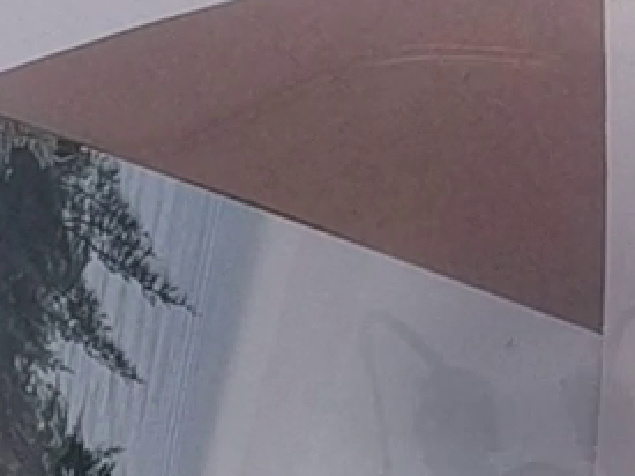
pixel [518, 82] depth from viewpoint: 13.2 centimeters
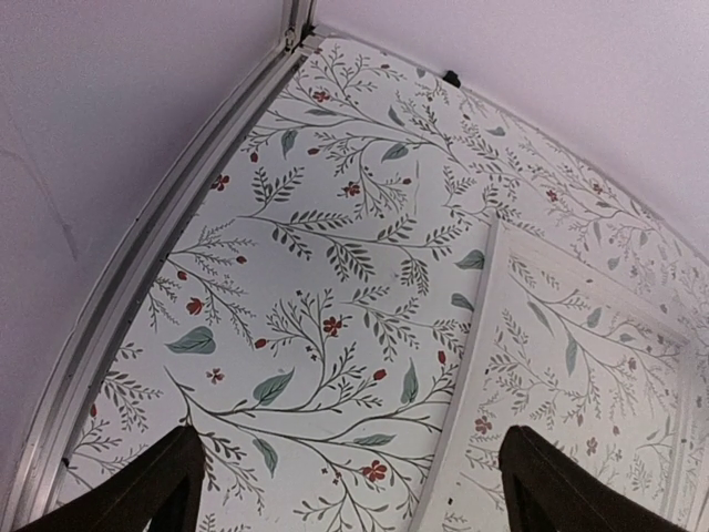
pixel [480, 121] depth from viewpoint: 37.5 centimeters
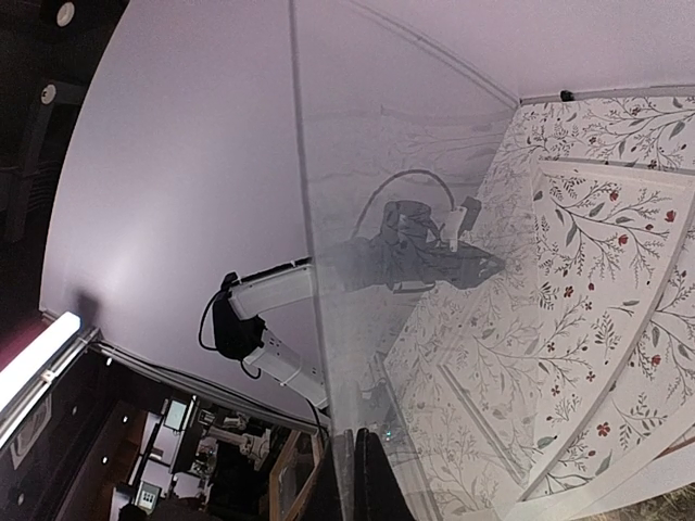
pixel [91, 65] depth from viewpoint: 203.2 centimeters
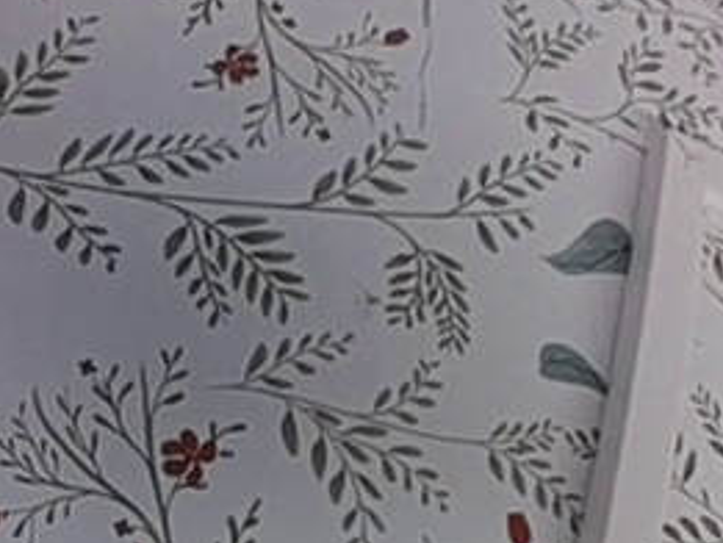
pixel [159, 513] depth from viewpoint: 21.2 centimeters
